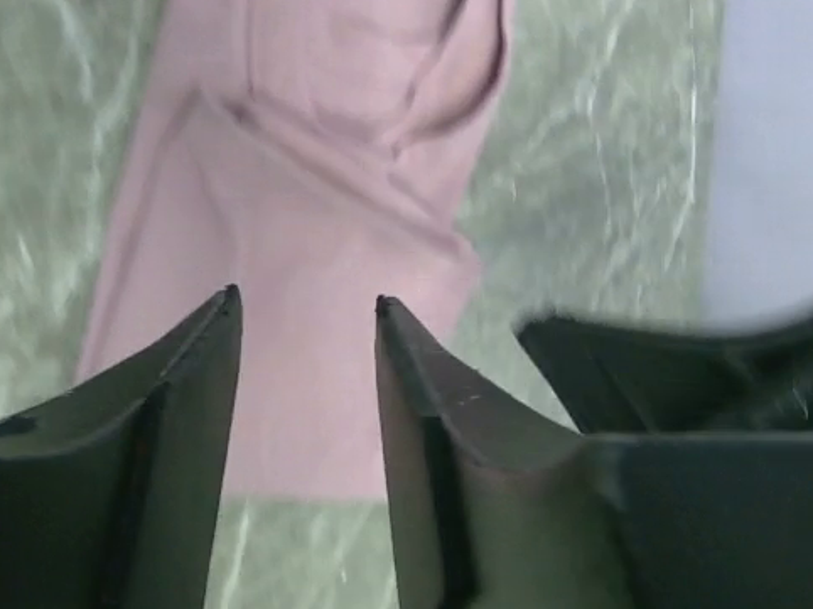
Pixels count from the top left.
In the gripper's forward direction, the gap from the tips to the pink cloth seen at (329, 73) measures eighteen centimetres.
